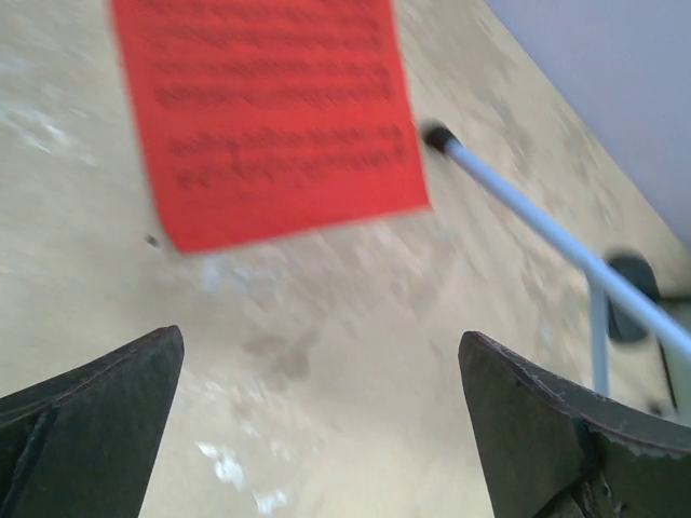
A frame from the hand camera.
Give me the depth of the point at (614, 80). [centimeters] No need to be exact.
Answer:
Its depth is about 46 centimeters.
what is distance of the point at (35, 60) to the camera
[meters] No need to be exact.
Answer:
Its depth is about 0.23 meters.
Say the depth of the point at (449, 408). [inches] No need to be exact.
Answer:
Approximately 15 inches.
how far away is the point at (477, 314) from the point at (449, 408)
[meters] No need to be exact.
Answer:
Roughly 0.08 meters in a straight line.
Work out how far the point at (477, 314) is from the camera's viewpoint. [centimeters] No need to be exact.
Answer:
The point at (477, 314) sits about 40 centimeters away.
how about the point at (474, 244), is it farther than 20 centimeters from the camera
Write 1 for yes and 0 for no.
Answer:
1
